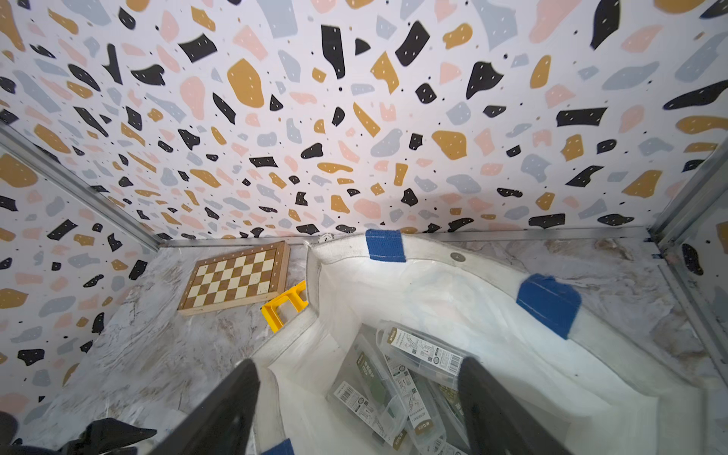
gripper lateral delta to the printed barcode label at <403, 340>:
6.1 centimeters right
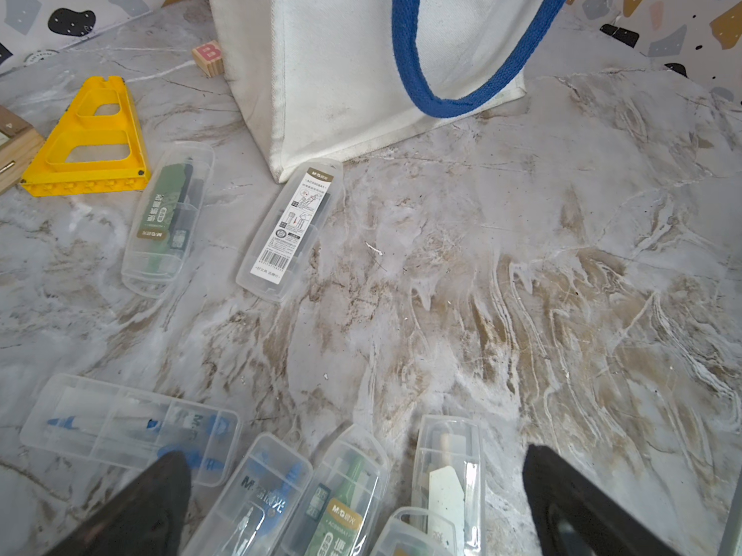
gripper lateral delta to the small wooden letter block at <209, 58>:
16.0 centimeters left
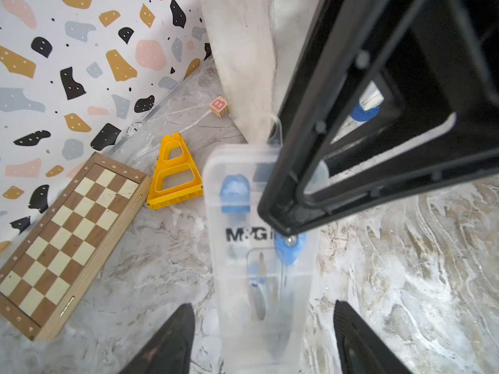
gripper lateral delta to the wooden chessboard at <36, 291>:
30.9 centimeters left
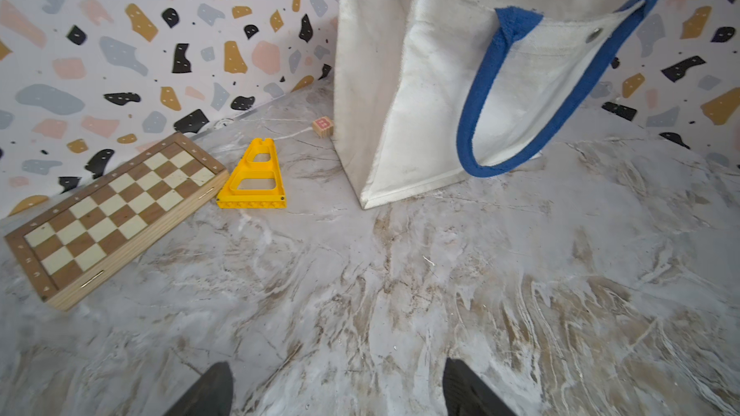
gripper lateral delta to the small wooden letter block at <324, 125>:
2.7 centimeters left
